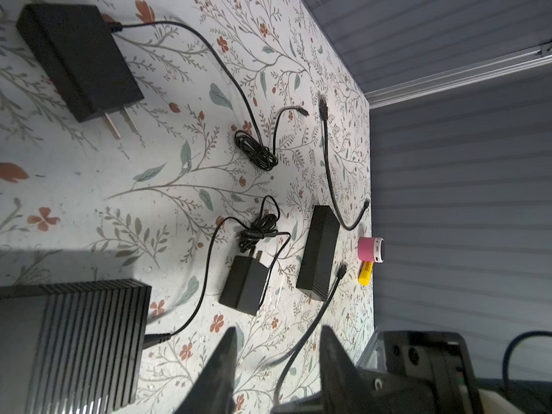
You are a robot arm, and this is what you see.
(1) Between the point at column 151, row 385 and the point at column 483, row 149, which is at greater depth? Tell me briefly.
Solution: That would be the point at column 483, row 149.
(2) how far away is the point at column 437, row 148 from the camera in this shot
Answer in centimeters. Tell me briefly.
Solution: Depth: 69.6 centimeters.
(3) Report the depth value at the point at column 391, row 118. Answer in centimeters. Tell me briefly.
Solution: The depth is 77.0 centimeters.
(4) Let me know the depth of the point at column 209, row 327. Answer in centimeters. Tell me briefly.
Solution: 22.4 centimeters, roughly.
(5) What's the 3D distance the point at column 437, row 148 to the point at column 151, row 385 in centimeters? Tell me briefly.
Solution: Roughly 83.2 centimeters.
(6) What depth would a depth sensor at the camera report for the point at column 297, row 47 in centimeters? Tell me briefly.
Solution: I'd estimate 37.5 centimeters.
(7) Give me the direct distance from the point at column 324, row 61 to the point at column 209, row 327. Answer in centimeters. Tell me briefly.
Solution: Roughly 48.2 centimeters in a straight line.
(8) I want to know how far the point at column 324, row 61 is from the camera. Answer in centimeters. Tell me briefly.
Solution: That's 46.8 centimeters.
